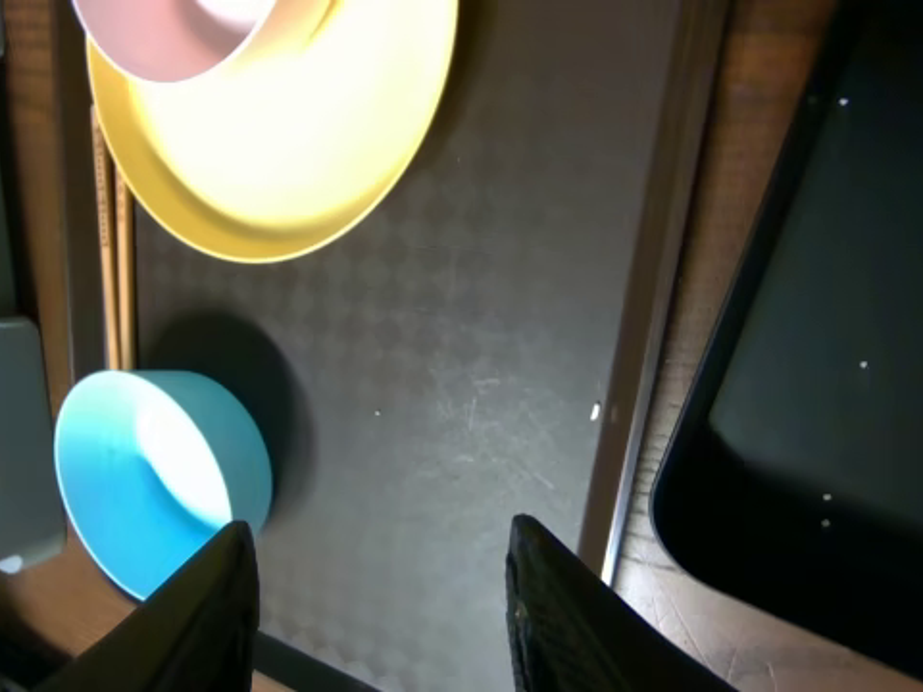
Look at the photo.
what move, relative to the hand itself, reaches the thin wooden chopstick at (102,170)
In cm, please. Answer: left: 14.2 cm / up: 1.8 cm / forward: 26.2 cm
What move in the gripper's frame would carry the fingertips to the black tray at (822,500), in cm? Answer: right: 14.6 cm / down: 5.9 cm / forward: 9.0 cm
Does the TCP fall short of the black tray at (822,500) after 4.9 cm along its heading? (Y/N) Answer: Y
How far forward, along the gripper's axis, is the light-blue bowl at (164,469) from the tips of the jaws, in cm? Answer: around 21.6 cm
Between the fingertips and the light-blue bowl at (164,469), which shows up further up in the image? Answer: the light-blue bowl at (164,469)
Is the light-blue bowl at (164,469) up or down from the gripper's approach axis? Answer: down
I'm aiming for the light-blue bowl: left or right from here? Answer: left
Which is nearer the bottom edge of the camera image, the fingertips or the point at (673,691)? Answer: the point at (673,691)
